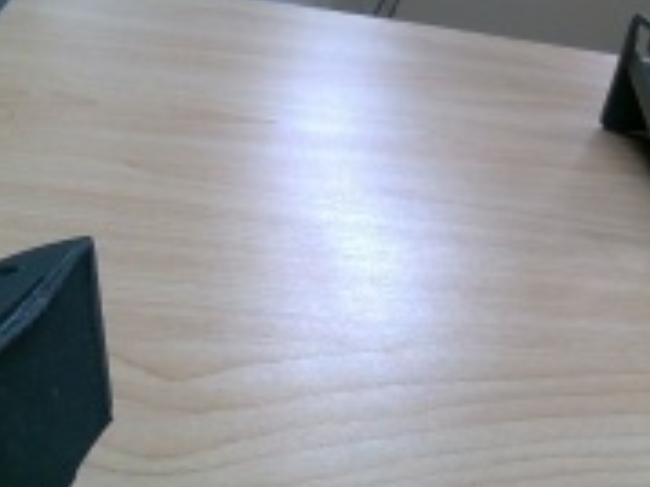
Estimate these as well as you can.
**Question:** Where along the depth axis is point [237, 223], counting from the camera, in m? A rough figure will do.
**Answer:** 0.26m

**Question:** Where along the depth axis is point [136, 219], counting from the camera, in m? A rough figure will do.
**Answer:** 0.25m

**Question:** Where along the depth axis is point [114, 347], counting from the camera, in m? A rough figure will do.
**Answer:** 0.20m

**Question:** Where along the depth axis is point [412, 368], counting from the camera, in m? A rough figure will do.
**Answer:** 0.21m

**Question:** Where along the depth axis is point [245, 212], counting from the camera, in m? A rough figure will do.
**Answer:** 0.27m

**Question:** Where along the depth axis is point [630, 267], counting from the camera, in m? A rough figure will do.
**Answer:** 0.27m

